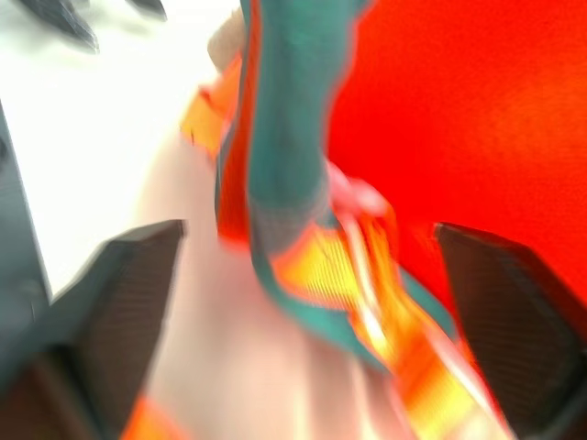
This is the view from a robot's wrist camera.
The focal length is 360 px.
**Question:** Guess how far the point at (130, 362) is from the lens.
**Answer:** 7.1 centimetres

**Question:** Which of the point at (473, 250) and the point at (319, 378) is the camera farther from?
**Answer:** The point at (319, 378)

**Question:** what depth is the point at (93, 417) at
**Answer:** 6.3 centimetres

